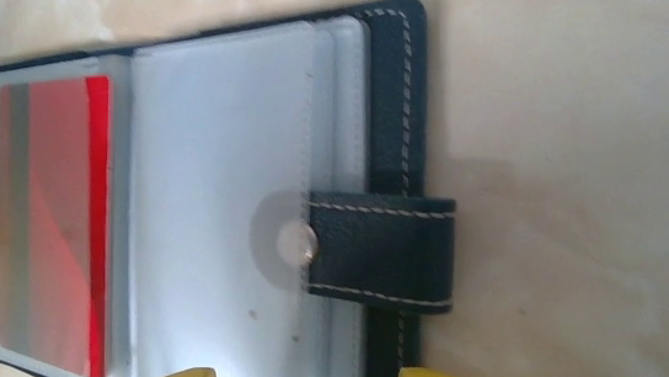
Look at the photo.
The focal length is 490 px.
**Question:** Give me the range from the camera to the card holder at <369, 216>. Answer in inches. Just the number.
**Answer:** 3.8

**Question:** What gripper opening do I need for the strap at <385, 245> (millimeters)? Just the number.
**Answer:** 27

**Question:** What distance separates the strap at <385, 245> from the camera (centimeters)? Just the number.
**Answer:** 9.5

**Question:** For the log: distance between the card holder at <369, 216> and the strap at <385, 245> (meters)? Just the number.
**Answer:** 0.007

